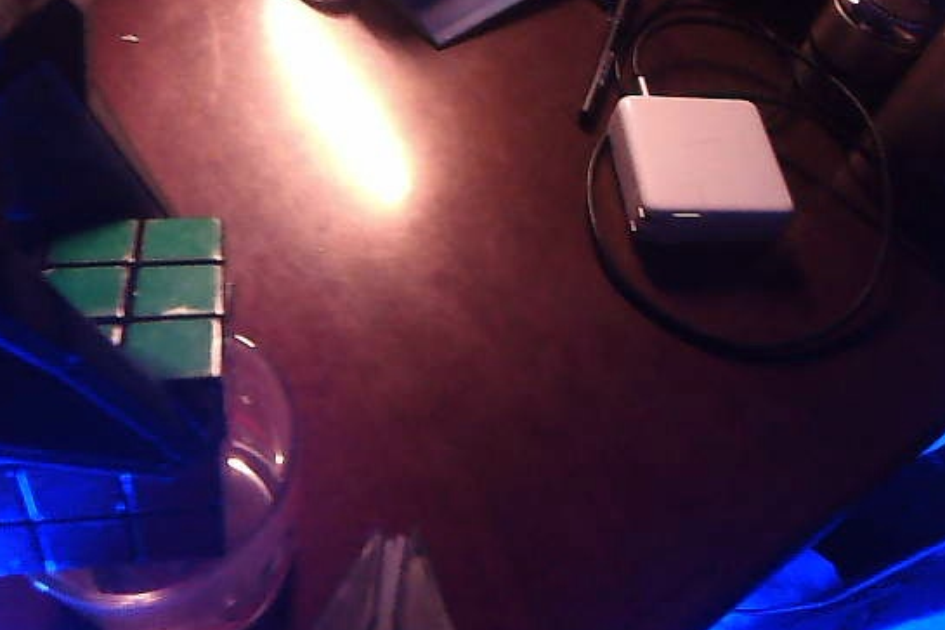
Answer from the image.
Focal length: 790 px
Input: If we only count the gripper's forward direction, how far is the white power adapter at (697,164) from the fingertips?
[A] 47.0 centimetres
[B] 12.5 centimetres
[C] 19.5 centimetres
[D] 30.3 centimetres
Output: [D] 30.3 centimetres
Input: Estimate how much forward motion is left before the fingertips draw even with the cube at (137,294).
[A] 12.6 centimetres
[B] 8.4 centimetres
Output: [B] 8.4 centimetres
Input: Relative to the hand, does the cube at (137,294) fall on the left or right?
[A] right
[B] left
Output: [B] left
Input: How far to the left or right of where the gripper is pointing is the white power adapter at (697,164)?
[A] 12.0 centimetres right
[B] 12.0 centimetres left
Output: [A] 12.0 centimetres right
